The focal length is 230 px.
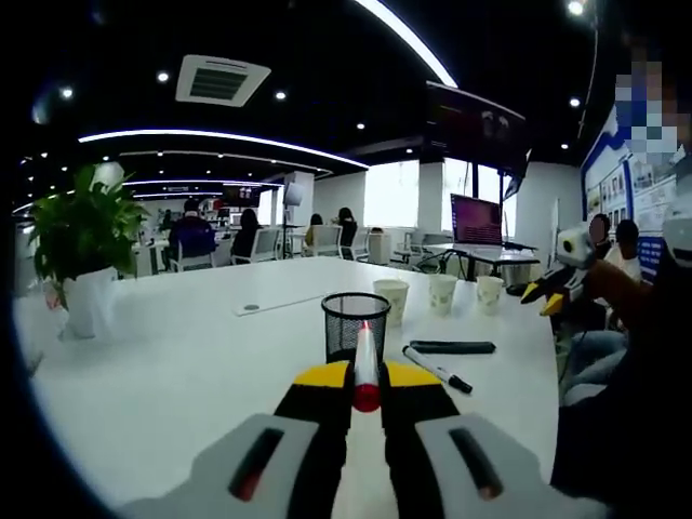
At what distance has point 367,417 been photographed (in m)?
0.205

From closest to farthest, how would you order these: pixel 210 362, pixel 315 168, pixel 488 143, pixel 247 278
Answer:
1. pixel 210 362
2. pixel 247 278
3. pixel 488 143
4. pixel 315 168

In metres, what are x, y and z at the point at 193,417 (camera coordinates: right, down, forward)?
(-0.182, 0.169, 0.154)

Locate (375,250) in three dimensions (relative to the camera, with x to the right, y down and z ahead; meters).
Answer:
(0.317, -0.248, 4.645)

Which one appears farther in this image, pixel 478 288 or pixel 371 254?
pixel 371 254

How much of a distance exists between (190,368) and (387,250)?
460.5cm

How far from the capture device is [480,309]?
1.656ft

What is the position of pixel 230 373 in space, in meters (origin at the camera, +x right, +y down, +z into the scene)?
(-0.178, 0.153, 0.252)

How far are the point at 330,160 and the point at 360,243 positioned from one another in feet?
9.140

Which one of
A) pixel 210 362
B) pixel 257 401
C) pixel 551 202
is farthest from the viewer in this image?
pixel 551 202

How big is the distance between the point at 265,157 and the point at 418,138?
137.85 inches

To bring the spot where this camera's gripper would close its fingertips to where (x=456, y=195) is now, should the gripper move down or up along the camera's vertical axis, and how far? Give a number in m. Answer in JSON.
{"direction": "up", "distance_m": 0.349}

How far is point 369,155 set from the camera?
204.66 inches

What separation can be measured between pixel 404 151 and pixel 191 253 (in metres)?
4.757

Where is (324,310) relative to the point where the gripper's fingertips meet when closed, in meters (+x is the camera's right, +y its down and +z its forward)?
(-0.039, 0.007, 0.143)

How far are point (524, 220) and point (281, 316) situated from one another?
458.4cm

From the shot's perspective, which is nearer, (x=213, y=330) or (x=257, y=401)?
(x=257, y=401)

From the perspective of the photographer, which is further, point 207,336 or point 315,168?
point 315,168

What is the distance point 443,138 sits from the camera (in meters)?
0.817

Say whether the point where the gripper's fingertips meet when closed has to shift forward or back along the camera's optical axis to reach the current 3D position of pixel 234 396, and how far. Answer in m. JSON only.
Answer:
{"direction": "forward", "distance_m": 0.085}

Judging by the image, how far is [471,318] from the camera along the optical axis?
1.558ft

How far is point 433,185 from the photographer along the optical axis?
466.8 centimetres

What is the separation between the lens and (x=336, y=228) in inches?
130.37

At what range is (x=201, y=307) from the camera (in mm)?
452

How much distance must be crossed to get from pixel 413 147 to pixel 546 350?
4997mm

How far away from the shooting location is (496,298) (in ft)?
1.588

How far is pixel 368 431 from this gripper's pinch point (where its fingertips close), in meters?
0.134
